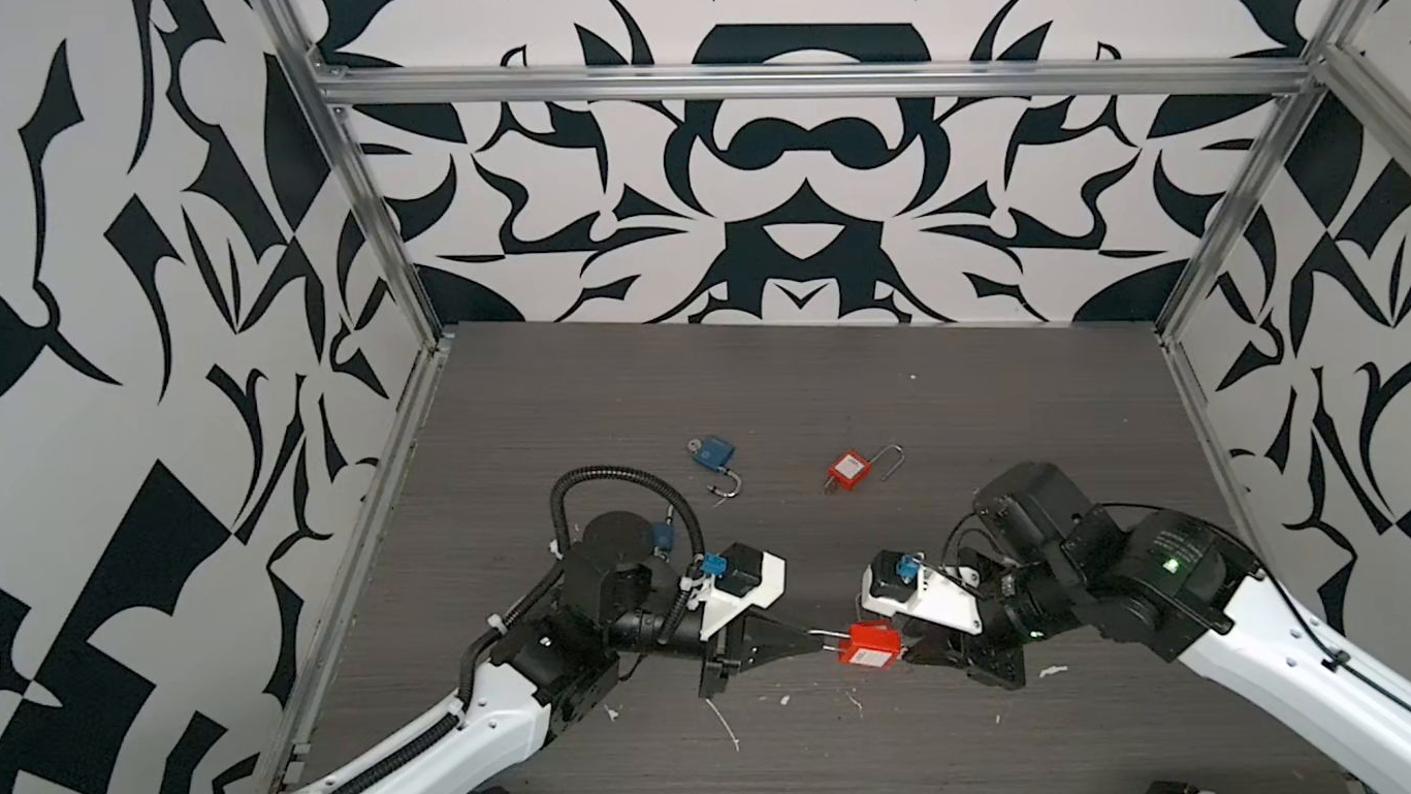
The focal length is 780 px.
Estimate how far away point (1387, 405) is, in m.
0.85
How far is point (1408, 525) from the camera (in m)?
0.83
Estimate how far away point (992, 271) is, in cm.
122.8
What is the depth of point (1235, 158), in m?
1.06
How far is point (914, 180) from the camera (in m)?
1.10
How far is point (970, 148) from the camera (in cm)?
106.6
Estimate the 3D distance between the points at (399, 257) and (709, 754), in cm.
82.7
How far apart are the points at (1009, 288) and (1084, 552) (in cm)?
78.8
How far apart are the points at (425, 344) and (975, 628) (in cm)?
102.6
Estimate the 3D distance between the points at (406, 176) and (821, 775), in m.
0.93
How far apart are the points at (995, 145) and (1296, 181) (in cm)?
38.7
